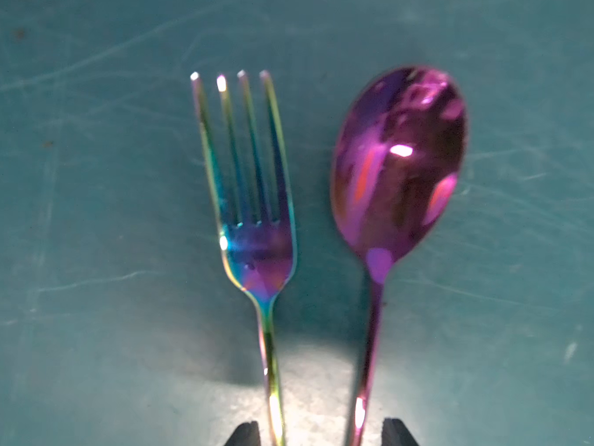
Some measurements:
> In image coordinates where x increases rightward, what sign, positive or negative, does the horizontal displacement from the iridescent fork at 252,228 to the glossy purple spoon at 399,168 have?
positive
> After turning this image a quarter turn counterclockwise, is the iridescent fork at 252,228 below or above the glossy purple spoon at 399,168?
below
